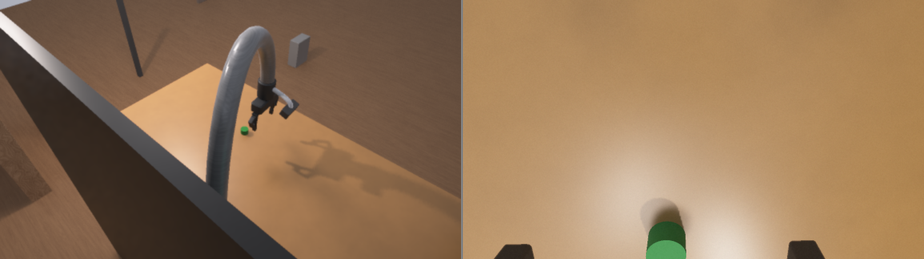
Please give distance of point (819, 26) from the cylinder located at (666, 242). 0.170 metres
Give the depth of the cylinder located at (666, 242) relative to the camera. 0.213 metres
Tell me the distance between point (581, 244) and point (641, 251). 0.045 metres
Give me the range from the camera to point (493, 208). 0.219 metres
Find out if point (769, 89) is farther than 0.09 metres from the camera yes
